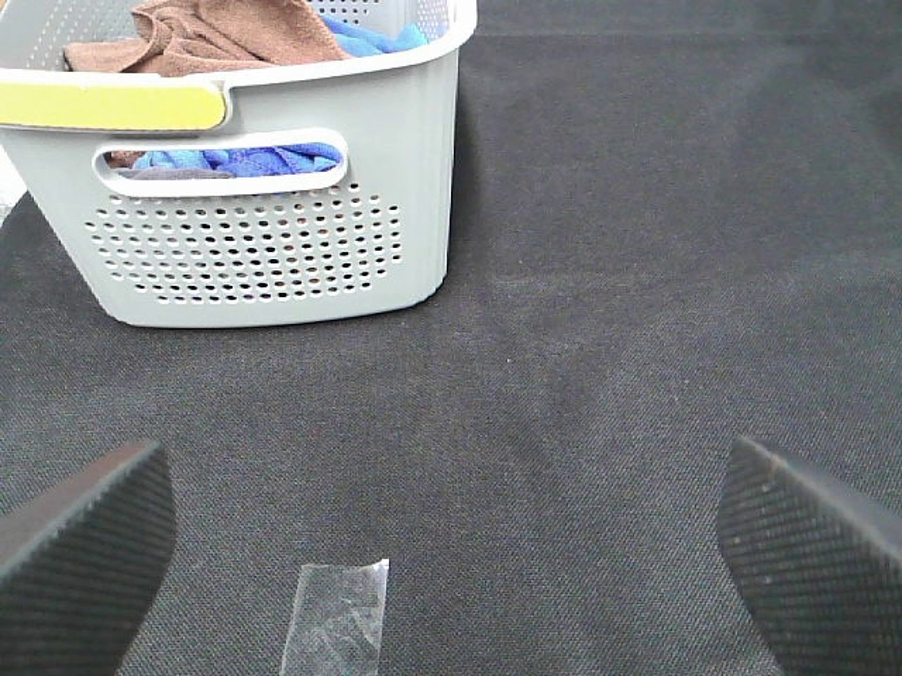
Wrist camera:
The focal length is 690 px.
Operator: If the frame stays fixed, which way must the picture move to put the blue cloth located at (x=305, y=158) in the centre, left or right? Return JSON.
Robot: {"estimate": "right"}
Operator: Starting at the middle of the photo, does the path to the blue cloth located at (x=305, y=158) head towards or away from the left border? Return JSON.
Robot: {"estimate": "towards"}
